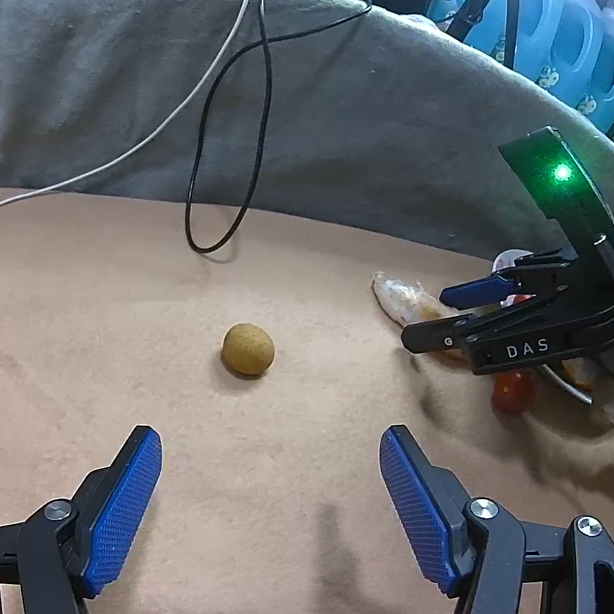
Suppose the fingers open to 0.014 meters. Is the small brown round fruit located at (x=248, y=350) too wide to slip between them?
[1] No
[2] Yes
2
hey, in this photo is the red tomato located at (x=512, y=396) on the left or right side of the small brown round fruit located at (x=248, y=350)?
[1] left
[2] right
2
